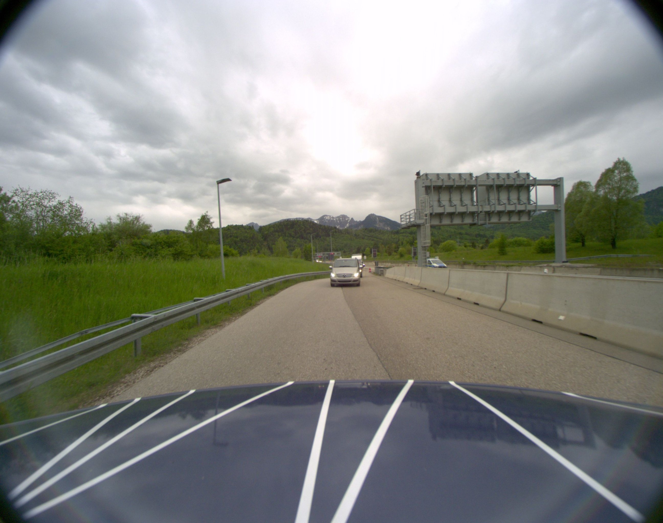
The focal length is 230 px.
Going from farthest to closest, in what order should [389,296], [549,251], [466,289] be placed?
[549,251] > [389,296] > [466,289]

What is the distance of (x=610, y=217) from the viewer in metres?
39.6

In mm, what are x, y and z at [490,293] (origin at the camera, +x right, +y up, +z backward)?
(5007, -941, -7386)

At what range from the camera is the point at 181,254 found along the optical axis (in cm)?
1966

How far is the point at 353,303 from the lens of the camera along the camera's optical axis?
935 centimetres

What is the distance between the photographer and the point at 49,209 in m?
13.8

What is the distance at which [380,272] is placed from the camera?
28.5m

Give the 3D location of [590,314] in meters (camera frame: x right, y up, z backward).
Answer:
(4.98, -0.98, -4.51)

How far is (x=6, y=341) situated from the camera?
393cm

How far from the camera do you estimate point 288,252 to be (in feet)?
259

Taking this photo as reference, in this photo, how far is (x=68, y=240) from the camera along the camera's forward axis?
11343mm

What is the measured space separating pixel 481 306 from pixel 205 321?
336 inches

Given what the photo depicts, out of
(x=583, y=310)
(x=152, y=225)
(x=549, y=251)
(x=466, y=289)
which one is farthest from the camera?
(x=549, y=251)

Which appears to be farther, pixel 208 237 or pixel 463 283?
pixel 208 237

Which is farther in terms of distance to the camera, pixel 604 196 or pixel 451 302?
pixel 604 196

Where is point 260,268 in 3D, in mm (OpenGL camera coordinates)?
(-6308, -352, -20263)

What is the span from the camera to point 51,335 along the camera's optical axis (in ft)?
14.3

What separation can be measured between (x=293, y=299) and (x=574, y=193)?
63090 mm

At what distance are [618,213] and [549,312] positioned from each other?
170 ft

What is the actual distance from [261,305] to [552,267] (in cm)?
2876

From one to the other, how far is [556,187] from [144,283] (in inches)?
1335

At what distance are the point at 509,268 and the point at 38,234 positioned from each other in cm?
3890

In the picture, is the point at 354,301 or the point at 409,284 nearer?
the point at 354,301
